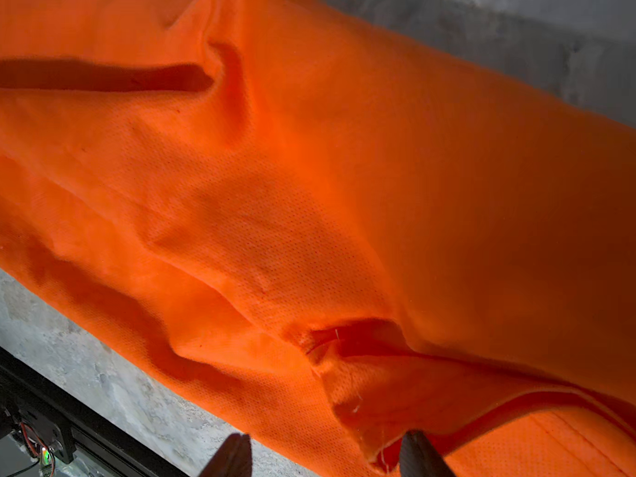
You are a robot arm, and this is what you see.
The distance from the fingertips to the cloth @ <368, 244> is 0.064 meters.
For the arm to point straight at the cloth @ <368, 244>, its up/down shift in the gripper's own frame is 0.047 meters up.
